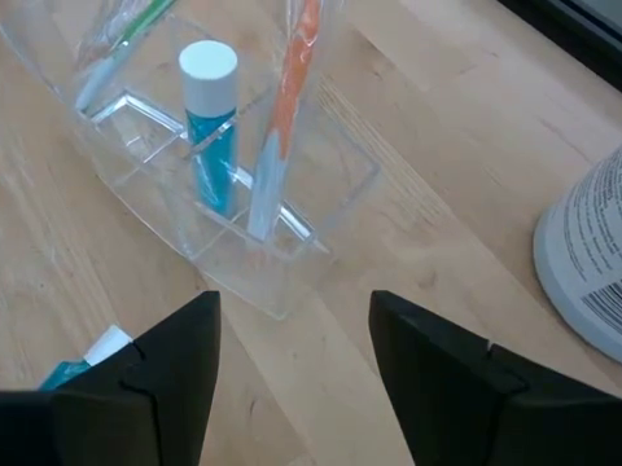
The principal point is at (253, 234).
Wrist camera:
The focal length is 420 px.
Relative to the camera, where is the white bottle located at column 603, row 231? Axes are x right, y up, z backward; units are cm. (14.6, 0.2, -17.4)
